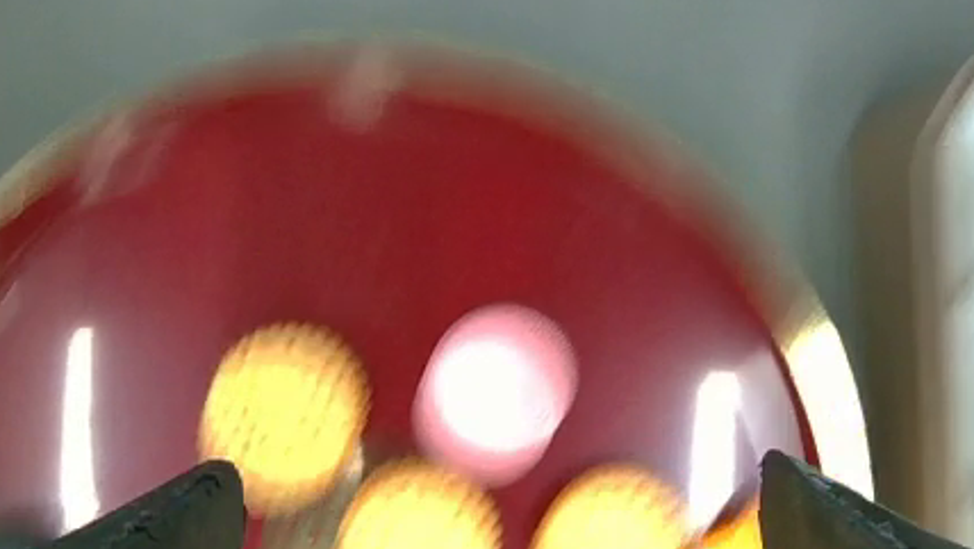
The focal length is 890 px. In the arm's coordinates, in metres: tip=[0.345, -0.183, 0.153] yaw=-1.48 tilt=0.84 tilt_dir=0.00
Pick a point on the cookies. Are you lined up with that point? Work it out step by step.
Cookies: pixel (413, 543)
Going straight down, the gripper lands at: (462, 414)
Error right in the picture ≈ -0.016 m
Error up in the picture ≈ -0.040 m
Picture right, in the arm's axes = (cos(yaw), sin(yaw)) = (cos(-1.48), sin(-1.48)) = (0.091, -0.996)
Picture up, in the arm's axes = (-sin(yaw), cos(yaw)) = (0.996, 0.091)
Move = error right · picture right + error up · picture up = -0.016 · (0.091, -0.996) + (-0.040) · (0.996, 0.091) = (-0.041, 0.012) m
Target = tip + move = (0.345, -0.183) + (-0.041, 0.012) = (0.304, -0.171) m
Distance to move = √((-0.041)² + 0.012²) = 0.043 m
Lined up (within 0.02 m)? 0.043 ≥ 0.02, so no
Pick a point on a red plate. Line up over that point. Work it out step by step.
Red plate: pixel (3, 388)
Going straight down, the gripper lands at: (462, 414)
Error right in the picture ≈ -0.143 m
Error up in the picture ≈ 0.010 m
Picture right, in the arm's axes = (cos(yaw), sin(yaw)) = (cos(-1.48), sin(-1.48)) = (0.091, -0.996)
Picture up, in the arm's axes = (-sin(yaw), cos(yaw)) = (0.996, 0.091)
Move = error right · picture right + error up · picture up = -0.143 · (0.091, -0.996) + 0.010 · (0.996, 0.091) = (-0.003, 0.143) m
Target = tip + move = (0.345, -0.183) + (-0.003, 0.143) = (0.342, -0.040) m
Distance to move = √((-0.003)² + 0.143²) = 0.143 m
Lined up to begin with (within 0.02 m)? 0.143 ≥ 0.02, so no
